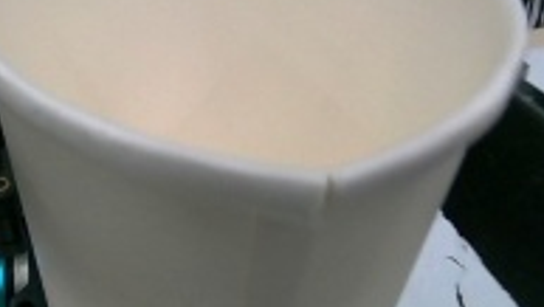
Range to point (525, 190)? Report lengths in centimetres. 8.2 centimetres
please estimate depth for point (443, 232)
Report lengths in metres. 0.378 metres
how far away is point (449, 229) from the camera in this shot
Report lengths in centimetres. 38.0 centimetres
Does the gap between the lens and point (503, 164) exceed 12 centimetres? nope
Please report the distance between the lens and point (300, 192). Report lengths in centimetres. 5.7 centimetres
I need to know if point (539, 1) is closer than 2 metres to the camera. yep
